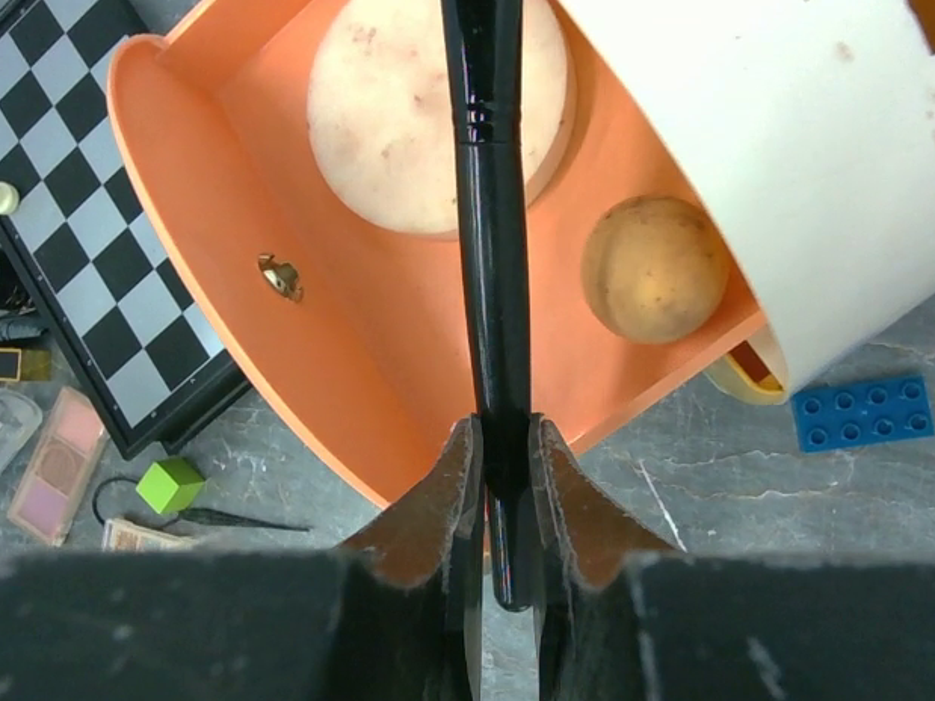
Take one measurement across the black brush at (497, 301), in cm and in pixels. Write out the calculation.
True span ≈ 1.3 cm
Opposite edges: (466, 302), (529, 300)
Span in pixels = √((529 − 466)² + (302 − 300)²) = 63 px
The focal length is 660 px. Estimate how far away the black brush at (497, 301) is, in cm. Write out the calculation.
Depth = focal length × true span ÷ span in pixels = 660 × 1.3 ÷ 63 = 13.6 cm
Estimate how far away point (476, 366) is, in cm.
13.6
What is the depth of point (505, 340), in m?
0.133
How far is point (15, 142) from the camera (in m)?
0.439
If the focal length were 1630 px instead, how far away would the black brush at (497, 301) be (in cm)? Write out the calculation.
Depth = focal length × true span ÷ span in pixels = 1630 × 1.3 ÷ 63 = 33.6 cm
